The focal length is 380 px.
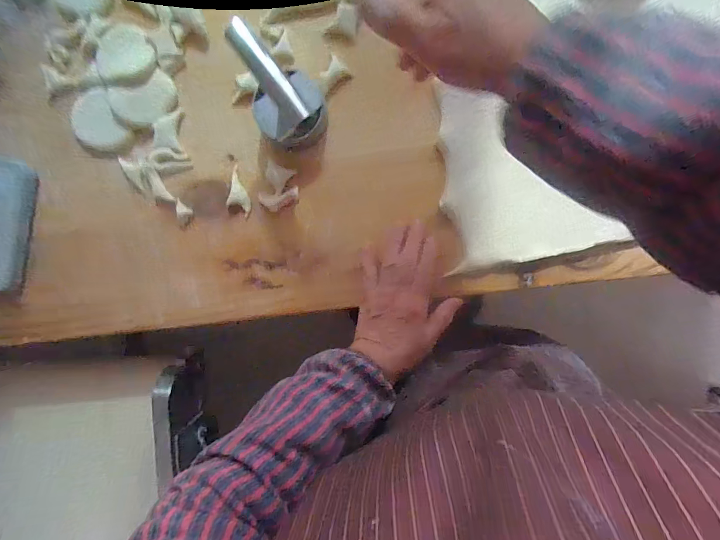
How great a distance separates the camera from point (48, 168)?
49.8 centimetres

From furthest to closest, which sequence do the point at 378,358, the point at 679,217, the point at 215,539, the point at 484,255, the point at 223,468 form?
1. the point at 484,255
2. the point at 378,358
3. the point at 223,468
4. the point at 215,539
5. the point at 679,217

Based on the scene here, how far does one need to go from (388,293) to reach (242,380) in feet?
1.417

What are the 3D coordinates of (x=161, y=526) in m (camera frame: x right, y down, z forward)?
(-0.137, 0.177, 0.259)

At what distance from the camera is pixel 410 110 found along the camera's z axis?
42.3cm

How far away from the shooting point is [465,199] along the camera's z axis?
428 millimetres

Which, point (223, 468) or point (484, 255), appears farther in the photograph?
point (484, 255)

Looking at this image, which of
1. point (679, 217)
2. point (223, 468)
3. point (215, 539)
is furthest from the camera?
point (223, 468)

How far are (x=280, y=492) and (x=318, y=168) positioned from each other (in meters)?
0.330

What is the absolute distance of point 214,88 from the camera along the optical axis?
0.449 metres

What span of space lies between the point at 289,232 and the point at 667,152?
359 millimetres

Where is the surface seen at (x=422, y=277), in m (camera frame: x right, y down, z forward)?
(0.070, 0.008, 0.417)

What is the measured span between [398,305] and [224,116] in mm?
305

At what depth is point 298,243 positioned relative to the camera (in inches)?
18.00

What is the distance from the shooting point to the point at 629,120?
0.186 m

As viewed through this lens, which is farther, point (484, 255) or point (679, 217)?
point (484, 255)

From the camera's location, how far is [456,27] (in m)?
0.225

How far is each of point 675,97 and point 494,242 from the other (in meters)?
0.263

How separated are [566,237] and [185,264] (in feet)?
1.460

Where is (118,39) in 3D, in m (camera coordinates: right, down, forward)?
(-0.288, -0.276, 0.449)

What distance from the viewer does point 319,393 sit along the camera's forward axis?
345mm

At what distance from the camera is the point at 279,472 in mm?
302
